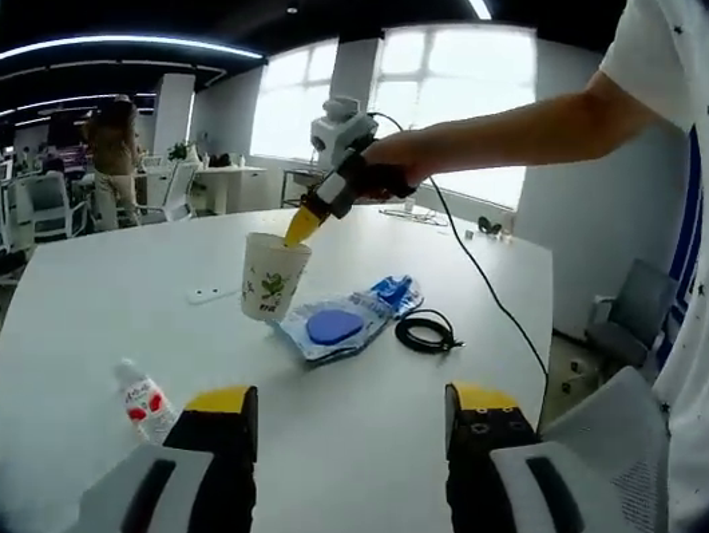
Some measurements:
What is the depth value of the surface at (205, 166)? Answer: roughly 2.853 m
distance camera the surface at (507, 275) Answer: roughly 0.912 m
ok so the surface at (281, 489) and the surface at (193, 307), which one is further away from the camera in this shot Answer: the surface at (193, 307)
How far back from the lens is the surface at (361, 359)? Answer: roughly 0.414 m
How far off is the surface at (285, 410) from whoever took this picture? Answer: roughly 0.298 m
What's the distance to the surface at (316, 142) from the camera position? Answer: roughly 0.335 m
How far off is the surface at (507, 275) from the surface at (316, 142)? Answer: roughly 0.855 m
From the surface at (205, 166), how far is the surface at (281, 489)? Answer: roughly 3.440 m
